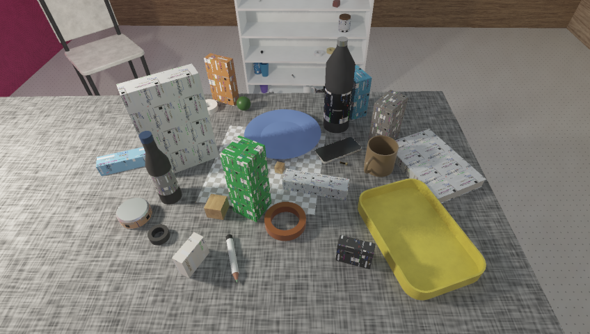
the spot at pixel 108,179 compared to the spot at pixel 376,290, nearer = spot at pixel 376,290
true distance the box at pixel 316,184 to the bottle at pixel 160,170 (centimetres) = 41.1
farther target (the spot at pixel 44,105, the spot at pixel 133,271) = spot at pixel 44,105
